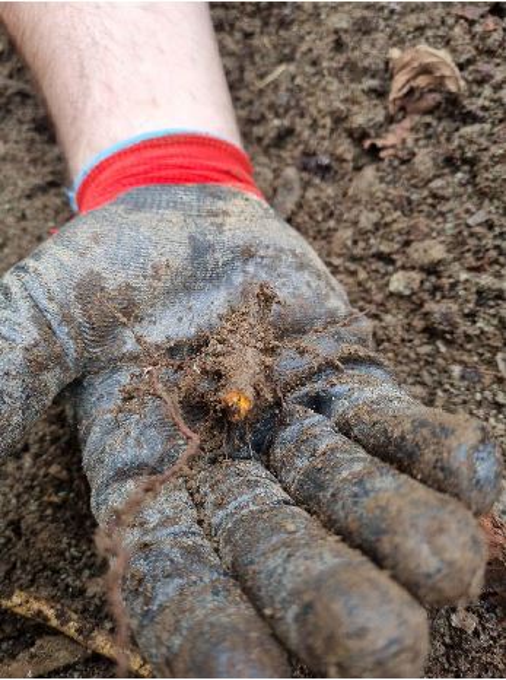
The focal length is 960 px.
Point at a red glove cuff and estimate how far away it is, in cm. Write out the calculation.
Position in the image: (166, 168)
Edges: (82, 180), (248, 158)
Size in pixels = √((248 − 82)² + (180 − 158)²) = 167 px
True size ≈ 7.5 cm
Depth = focal length × true size ÷ size in pixels = 960 × 7.5 ÷ 167 = 43.1 cm
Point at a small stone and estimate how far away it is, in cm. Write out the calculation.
Position in the image: (287, 191)
Edges: (282, 216), (292, 165)
Size in pixels = √((292 − 282)² + (216 − 165)²) = 52 px
True size ≈ 2.6 cm
Depth = focal length × true size ÷ size in pixels = 960 × 2.6 ÷ 52 = 48.0 cm
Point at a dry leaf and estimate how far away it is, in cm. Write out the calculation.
Position in the image: (420, 76)
Edges: (391, 88), (454, 63)
Size in pixels = √((454 − 391)² + (88 − 63)²) = 68 px
True size ≈ 3.1 cm
Depth = focal length × true size ÷ size in pixels = 960 × 3.1 ÷ 68 = 43.8 cm
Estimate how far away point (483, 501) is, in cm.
29.4
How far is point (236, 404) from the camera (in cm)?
34.1
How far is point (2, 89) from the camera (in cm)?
51.9
